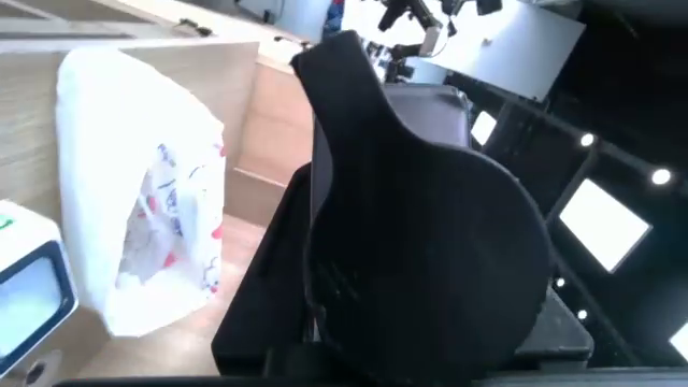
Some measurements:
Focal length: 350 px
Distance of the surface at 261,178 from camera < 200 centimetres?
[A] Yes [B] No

A

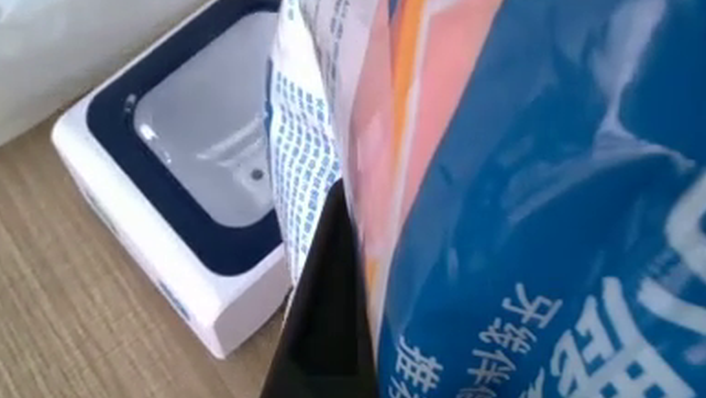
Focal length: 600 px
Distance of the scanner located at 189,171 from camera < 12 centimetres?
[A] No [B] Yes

A

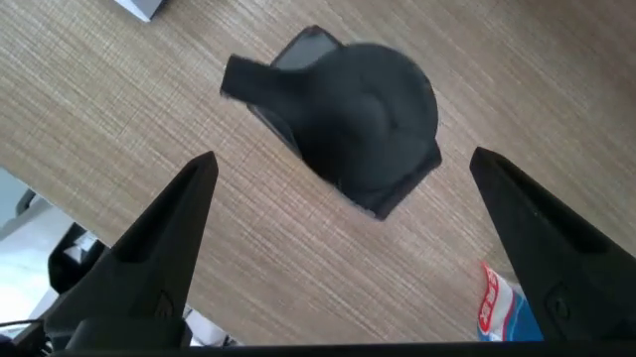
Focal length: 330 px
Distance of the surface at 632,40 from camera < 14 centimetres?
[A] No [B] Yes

A

